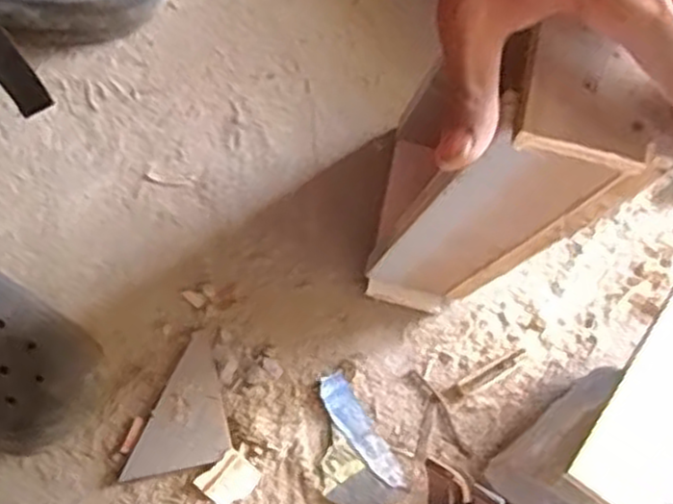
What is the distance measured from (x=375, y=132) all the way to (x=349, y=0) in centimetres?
11.7

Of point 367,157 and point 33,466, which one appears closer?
point 33,466

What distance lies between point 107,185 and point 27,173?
6.5 centimetres

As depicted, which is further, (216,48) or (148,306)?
(216,48)

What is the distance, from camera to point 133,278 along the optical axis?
1.933 feet

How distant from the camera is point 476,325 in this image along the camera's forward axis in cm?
60.5

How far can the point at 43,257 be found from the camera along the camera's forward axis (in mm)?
586

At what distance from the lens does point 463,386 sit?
0.59 metres

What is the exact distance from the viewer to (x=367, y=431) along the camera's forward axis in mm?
573

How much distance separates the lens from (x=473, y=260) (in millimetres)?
512

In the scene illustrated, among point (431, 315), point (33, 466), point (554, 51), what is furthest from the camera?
point (431, 315)

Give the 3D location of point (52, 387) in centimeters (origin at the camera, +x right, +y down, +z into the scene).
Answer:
(-19.1, 9.1, 49.5)

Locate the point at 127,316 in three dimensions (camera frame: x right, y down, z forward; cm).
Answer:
(-16.2, 5.0, 58.1)

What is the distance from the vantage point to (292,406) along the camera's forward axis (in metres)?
0.57

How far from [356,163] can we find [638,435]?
0.939 ft

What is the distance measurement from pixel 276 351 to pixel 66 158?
0.23 meters

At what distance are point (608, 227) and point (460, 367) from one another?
0.540ft

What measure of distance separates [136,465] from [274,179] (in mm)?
248

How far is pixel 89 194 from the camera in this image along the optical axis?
60.2 centimetres

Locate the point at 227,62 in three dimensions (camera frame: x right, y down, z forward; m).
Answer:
(-0.091, -0.156, 0.645)

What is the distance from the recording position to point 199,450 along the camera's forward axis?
0.55 m

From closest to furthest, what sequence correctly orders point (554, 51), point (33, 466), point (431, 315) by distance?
point (554, 51)
point (33, 466)
point (431, 315)
